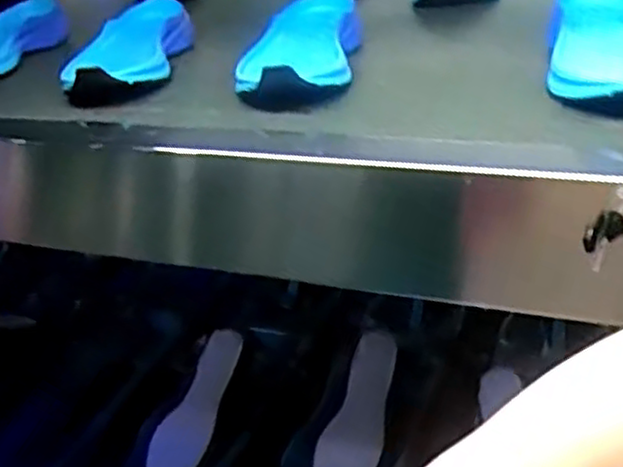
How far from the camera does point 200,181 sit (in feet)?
2.30

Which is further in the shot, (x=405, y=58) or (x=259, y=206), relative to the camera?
(x=259, y=206)

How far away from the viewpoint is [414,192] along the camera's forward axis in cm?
96.8

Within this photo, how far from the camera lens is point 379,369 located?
0.90 m

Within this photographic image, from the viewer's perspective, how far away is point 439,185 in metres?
0.98

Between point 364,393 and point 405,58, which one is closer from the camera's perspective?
point 405,58

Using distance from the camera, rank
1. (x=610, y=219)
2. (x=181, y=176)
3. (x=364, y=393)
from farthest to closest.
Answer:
1. (x=364, y=393)
2. (x=181, y=176)
3. (x=610, y=219)

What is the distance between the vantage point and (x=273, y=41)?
2.193 feet

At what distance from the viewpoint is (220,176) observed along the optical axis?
0.71 meters

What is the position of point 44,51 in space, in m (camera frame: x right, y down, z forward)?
(-0.315, -0.215, 0.871)

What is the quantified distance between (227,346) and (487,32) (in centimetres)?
48.3

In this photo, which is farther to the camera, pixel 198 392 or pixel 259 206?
pixel 198 392

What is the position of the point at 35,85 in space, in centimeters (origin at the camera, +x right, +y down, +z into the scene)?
(-31.3, -16.8, 83.7)

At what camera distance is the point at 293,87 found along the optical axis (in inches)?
21.60

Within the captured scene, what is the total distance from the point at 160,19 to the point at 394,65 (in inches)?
9.53

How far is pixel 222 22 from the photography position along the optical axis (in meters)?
1.03

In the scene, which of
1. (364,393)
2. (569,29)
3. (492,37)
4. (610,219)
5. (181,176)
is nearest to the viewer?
(610,219)

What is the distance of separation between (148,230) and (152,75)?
139 millimetres

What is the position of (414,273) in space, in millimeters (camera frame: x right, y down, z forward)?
(138, 54, 1013)

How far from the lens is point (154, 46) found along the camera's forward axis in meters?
0.70

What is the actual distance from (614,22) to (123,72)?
397 millimetres

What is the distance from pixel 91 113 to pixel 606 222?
43.3 centimetres

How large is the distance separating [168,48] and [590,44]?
0.39m
